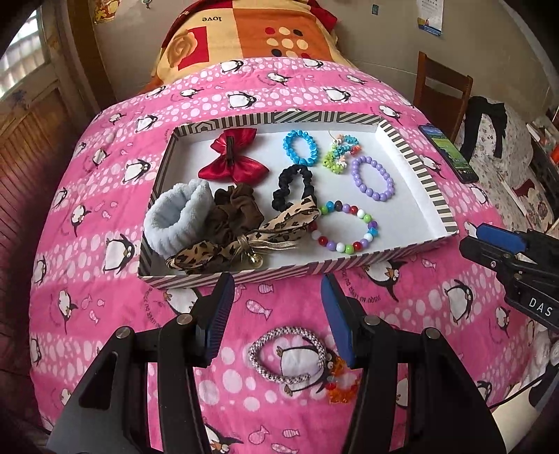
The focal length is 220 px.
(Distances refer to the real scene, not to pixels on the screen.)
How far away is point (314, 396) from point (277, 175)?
24.3cm

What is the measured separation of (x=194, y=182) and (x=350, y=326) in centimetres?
18.3

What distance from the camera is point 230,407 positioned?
0.440 ft

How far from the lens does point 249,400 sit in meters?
0.138

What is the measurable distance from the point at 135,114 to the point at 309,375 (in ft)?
1.793

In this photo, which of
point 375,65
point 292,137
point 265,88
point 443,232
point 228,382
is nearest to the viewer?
point 228,382

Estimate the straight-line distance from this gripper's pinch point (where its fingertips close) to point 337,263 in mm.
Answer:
68

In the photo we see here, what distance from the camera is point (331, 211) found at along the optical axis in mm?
233

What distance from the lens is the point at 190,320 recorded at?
7.5 centimetres

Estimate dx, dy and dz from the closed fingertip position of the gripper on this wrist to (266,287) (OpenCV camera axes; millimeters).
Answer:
(-9, 19, 60)

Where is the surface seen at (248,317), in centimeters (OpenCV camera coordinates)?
(-2.5, 7.8, 17.7)

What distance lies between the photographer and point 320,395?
14.0cm

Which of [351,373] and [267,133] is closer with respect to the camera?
[351,373]

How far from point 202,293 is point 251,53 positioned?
0.546m

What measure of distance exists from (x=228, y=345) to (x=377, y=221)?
201mm

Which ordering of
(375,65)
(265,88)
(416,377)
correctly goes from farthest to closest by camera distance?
(375,65) → (265,88) → (416,377)

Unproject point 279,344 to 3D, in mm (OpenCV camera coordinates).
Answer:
(2, 99, 166)

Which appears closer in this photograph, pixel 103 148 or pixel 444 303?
pixel 444 303

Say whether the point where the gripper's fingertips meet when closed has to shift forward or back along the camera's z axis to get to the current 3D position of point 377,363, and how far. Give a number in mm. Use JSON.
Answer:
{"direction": "back", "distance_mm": 76}

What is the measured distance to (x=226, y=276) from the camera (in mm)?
110

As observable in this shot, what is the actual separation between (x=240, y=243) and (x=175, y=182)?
0.450 feet

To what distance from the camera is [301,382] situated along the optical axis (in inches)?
5.81

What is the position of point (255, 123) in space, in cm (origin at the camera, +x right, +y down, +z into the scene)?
(-3.1, -15.5, 28.9)

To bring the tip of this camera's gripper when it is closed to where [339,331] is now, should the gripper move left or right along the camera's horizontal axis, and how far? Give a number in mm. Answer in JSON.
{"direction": "right", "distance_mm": 27}

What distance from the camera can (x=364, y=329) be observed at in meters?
0.072

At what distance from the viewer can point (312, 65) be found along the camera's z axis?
0.404 metres
